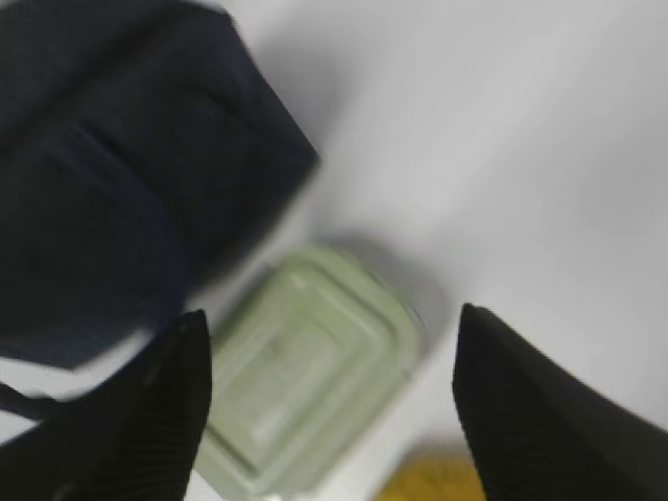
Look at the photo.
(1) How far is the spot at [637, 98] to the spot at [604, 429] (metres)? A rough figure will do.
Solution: 0.28 m.
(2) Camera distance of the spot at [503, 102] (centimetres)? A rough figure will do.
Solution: 31 cm.
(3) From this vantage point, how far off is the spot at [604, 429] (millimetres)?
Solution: 72 mm.
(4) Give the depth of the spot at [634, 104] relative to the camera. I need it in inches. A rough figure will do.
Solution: 11 in.
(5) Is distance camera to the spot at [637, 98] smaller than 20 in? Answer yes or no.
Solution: Yes.
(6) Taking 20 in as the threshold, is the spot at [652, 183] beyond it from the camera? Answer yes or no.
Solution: No.
